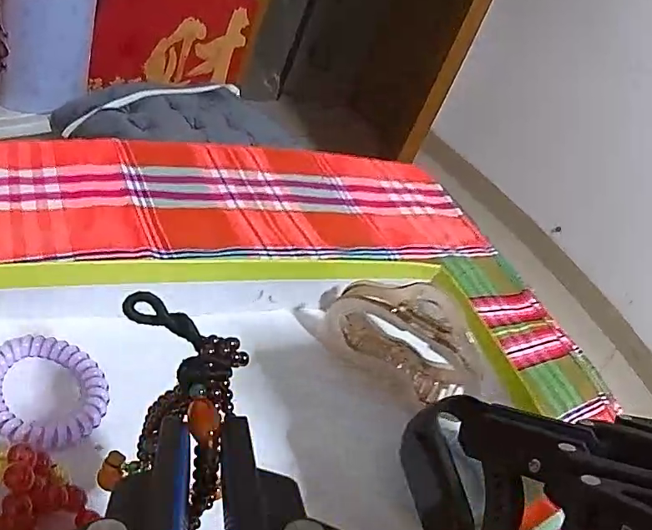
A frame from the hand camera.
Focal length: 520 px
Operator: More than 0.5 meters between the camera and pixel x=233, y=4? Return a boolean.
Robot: true
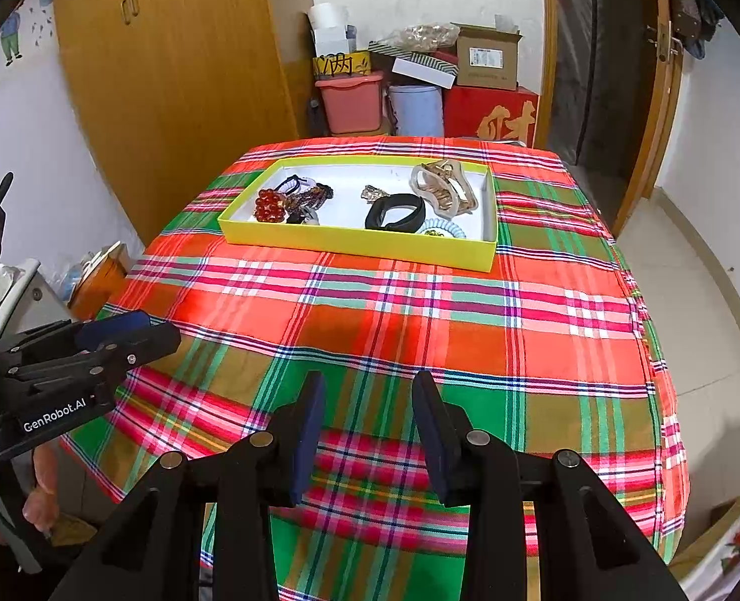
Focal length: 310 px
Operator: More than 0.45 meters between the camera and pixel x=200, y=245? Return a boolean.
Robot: false
